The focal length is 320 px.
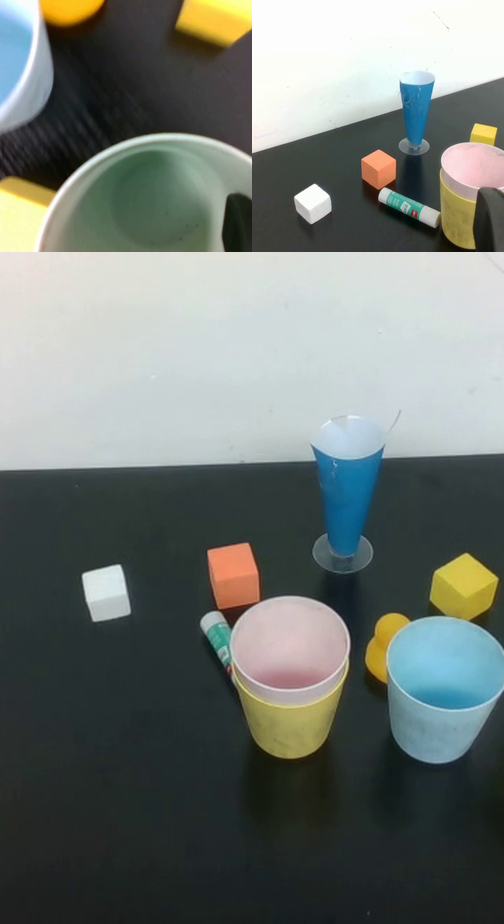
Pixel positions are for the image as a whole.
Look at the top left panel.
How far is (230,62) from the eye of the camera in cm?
21.1

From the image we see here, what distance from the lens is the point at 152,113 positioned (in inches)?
8.17

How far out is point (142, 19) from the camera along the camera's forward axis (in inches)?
8.19

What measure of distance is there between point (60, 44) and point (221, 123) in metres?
0.116

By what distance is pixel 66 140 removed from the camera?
0.203 metres

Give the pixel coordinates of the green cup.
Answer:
(160, 194)

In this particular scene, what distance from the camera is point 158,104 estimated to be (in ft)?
0.682

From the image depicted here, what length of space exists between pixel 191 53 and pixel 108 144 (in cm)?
8.0

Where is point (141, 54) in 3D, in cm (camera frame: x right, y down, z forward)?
(1.0, -4.7, 20.8)

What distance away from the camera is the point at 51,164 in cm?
20.2

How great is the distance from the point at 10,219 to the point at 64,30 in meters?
0.118

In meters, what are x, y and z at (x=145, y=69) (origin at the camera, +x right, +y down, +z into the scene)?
(0.013, -0.037, 0.208)

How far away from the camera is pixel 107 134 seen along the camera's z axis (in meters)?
0.205

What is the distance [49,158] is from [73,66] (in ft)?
0.200

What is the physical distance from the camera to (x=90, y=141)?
204mm
